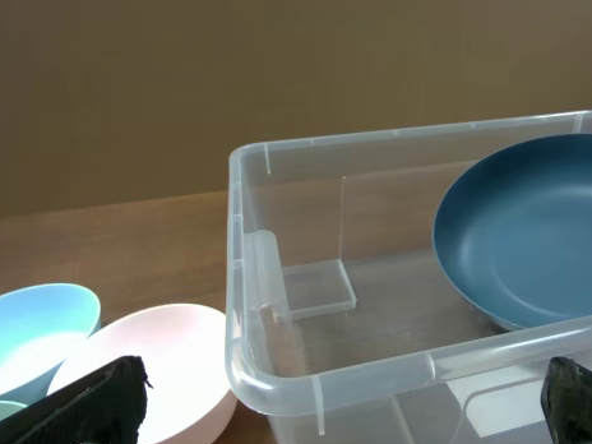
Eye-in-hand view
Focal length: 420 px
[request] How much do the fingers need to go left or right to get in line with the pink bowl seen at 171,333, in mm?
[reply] 132 millimetres to the left
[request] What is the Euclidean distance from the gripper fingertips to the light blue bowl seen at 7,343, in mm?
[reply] about 368 millimetres
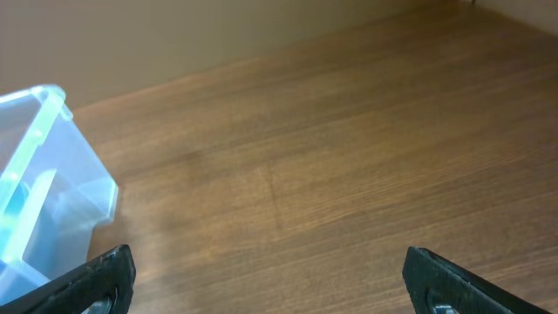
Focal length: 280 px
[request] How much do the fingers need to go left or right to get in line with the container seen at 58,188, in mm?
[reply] 197 millimetres to the left
